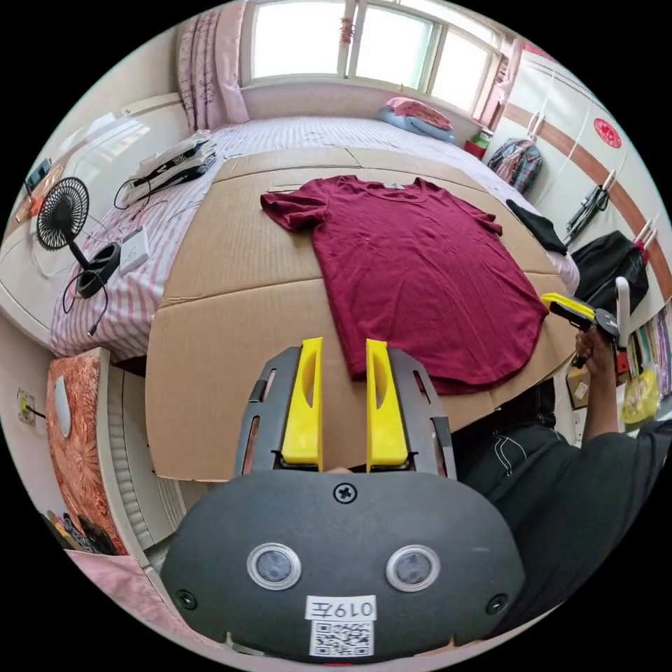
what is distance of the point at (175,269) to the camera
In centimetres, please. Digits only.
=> 28.0
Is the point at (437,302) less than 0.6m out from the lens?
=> Yes
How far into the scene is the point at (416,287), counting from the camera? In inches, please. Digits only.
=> 11.5
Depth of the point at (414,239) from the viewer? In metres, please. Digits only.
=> 0.343
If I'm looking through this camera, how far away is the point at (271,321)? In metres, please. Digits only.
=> 0.252
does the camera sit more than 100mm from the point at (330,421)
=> Yes
